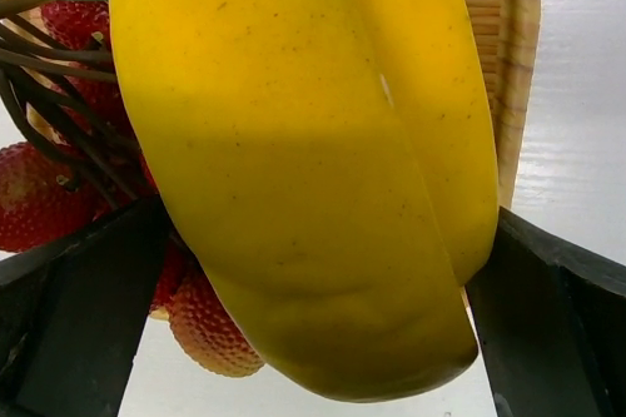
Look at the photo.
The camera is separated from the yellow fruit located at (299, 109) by 0.08m.
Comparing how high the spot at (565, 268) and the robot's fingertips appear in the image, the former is lower.
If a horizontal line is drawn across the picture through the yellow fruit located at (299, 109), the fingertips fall below it.
